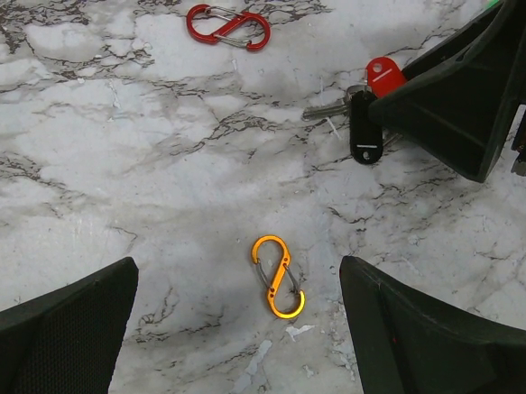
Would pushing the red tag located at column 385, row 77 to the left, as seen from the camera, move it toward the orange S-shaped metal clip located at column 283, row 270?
yes
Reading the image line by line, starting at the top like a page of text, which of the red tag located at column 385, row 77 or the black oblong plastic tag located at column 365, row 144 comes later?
the black oblong plastic tag
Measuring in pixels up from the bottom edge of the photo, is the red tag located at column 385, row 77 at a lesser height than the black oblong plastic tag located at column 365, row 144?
no
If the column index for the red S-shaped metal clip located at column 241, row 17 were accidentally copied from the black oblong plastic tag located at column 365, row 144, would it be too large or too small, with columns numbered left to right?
too large
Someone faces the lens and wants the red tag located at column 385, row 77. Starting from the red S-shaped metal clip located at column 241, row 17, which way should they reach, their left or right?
left
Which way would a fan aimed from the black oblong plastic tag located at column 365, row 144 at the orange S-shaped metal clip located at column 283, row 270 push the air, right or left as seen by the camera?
left
